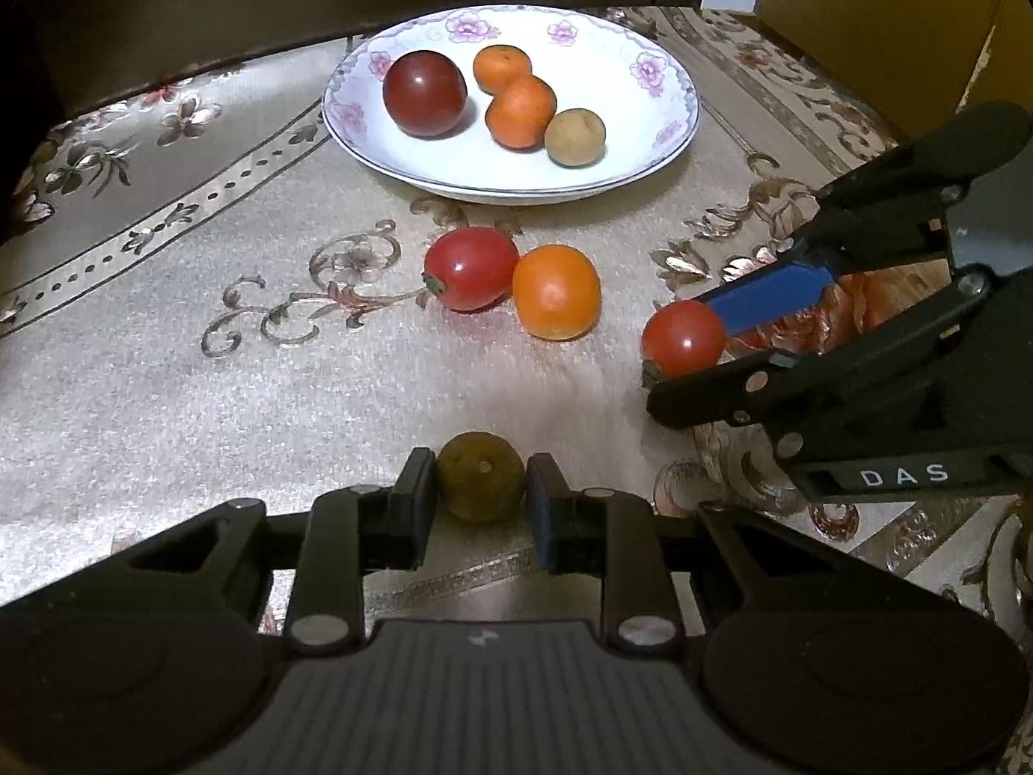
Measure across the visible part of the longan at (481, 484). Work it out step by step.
Actual size ~ 2.7 cm
Opposite edges: (481, 432), (481, 525)
Apparent size = 525 - 432 = 93 px
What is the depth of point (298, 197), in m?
0.25
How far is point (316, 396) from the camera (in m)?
0.18
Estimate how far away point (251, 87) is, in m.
0.30
